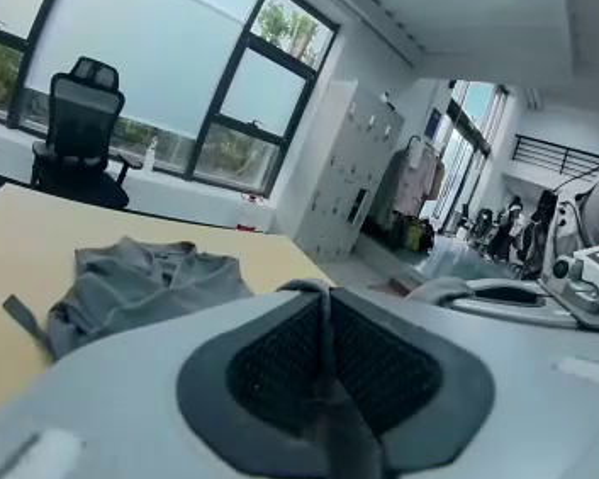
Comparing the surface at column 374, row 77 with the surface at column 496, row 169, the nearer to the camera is the surface at column 374, row 77.
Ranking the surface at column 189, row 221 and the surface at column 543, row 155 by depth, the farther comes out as the surface at column 543, row 155.
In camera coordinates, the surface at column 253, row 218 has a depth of 247 cm.
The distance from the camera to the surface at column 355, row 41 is 210 cm.
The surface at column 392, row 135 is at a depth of 243 cm.
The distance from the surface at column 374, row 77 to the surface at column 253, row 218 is 208 cm.
